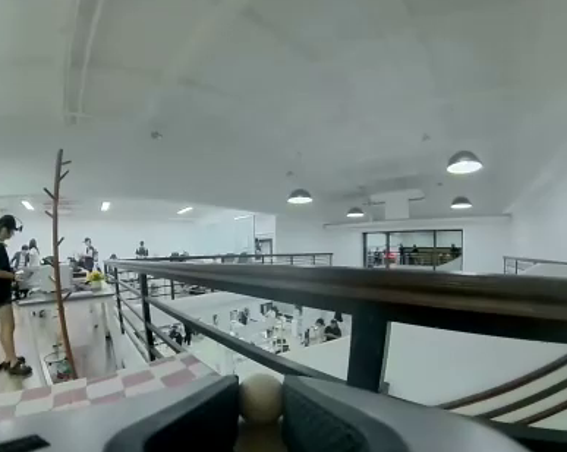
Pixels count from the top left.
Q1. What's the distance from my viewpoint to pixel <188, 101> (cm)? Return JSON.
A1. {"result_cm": 323}

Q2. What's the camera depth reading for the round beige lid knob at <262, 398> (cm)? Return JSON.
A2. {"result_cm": 8}

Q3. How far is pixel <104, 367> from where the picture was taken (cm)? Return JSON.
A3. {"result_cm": 143}

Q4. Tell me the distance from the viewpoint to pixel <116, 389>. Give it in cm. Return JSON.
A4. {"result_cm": 34}

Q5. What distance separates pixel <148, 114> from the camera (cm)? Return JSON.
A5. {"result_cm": 324}

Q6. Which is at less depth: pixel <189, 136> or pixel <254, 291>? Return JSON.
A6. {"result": "pixel <254, 291>"}

